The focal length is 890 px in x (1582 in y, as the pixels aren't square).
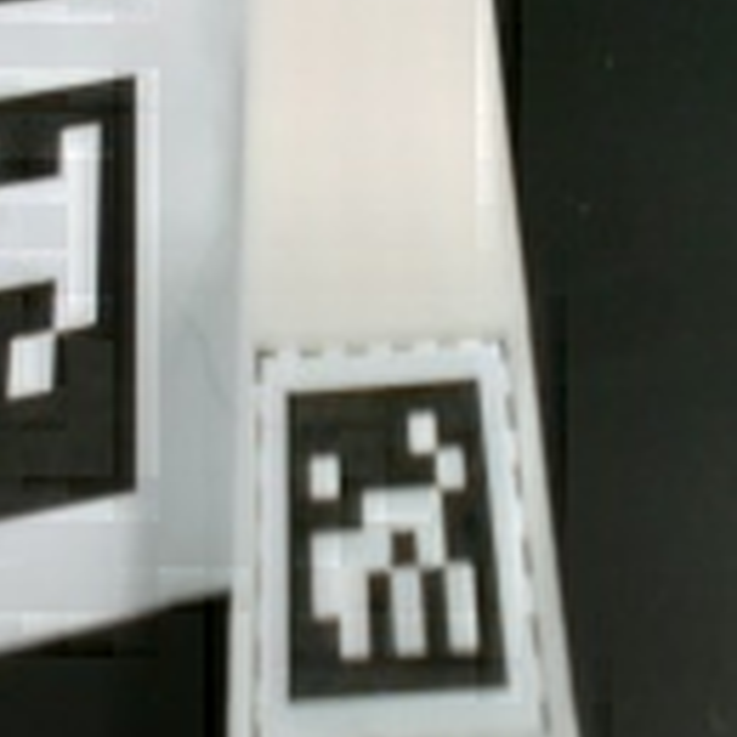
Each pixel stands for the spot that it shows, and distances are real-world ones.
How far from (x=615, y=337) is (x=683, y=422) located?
0.012 metres

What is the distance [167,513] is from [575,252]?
0.065 metres

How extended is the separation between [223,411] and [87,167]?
3.6 centimetres

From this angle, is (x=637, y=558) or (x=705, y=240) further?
(x=705, y=240)

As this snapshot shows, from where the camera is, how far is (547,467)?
0.404 ft

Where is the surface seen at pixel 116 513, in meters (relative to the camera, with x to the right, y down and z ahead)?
(-0.034, 0.011, 0.118)

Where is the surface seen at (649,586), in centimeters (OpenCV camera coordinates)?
(3.6, 1.6, 11.7)

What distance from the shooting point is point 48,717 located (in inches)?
4.26

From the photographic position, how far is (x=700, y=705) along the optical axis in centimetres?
11.1

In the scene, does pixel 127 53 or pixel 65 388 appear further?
pixel 127 53

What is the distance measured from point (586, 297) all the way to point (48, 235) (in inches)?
3.20

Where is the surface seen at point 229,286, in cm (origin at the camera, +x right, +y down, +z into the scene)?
(-2.1, -0.7, 13.2)

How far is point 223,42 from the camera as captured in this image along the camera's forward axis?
15.2 centimetres

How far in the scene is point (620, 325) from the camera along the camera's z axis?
13.3cm

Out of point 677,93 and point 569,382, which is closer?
point 569,382

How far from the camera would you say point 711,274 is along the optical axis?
0.136 m

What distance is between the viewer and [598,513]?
0.396ft

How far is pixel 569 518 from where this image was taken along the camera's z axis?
120mm

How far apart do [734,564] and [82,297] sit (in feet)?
0.306

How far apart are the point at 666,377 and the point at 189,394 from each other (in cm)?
6.8

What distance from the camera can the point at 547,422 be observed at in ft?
0.413
